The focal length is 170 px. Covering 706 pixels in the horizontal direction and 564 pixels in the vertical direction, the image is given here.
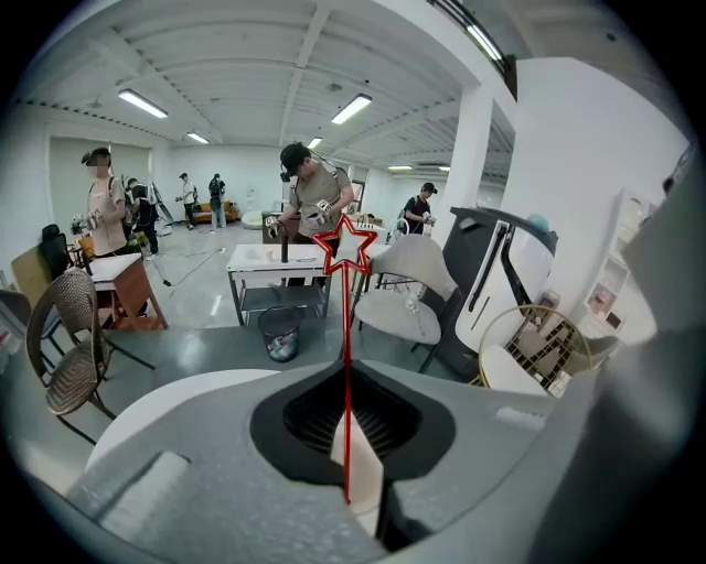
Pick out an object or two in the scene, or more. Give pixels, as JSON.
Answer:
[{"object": "star stick", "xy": [346, 362]}]

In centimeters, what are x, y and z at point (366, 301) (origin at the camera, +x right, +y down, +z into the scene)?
(8.7, 11.4, 84.7)

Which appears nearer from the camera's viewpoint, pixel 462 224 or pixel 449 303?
pixel 449 303

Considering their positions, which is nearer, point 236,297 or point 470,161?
point 236,297

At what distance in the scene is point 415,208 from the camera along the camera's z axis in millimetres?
2391

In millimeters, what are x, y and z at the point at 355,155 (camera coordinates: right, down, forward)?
(199, -4243, 4919)

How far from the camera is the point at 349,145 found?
3.91 metres

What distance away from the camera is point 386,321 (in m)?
0.74

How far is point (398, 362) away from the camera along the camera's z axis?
1036mm

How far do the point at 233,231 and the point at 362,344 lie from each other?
4.46m

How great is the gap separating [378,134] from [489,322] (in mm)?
3968

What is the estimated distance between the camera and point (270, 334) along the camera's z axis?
2.543ft

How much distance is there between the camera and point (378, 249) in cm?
152.9

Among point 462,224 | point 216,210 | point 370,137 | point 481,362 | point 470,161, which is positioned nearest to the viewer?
point 481,362

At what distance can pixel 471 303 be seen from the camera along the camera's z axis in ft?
2.92

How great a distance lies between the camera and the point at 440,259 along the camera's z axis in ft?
2.89

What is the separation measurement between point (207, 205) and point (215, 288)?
4162mm

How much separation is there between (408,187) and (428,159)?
1.47m
